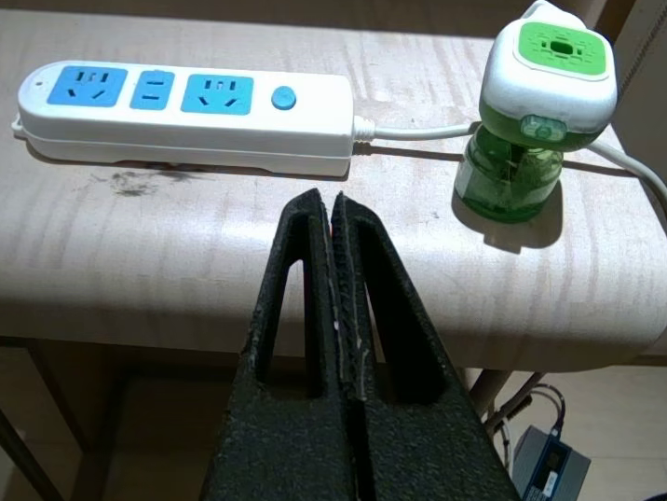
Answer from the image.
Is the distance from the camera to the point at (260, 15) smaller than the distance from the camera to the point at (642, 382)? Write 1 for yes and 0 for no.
1
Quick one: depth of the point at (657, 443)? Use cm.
115.8
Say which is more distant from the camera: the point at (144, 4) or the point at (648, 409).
point at (648, 409)
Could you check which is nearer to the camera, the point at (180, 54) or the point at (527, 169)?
point at (527, 169)
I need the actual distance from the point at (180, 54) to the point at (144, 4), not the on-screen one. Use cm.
7.1
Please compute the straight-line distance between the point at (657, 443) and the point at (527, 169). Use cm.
107.6
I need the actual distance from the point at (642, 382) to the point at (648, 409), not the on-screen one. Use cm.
5.4
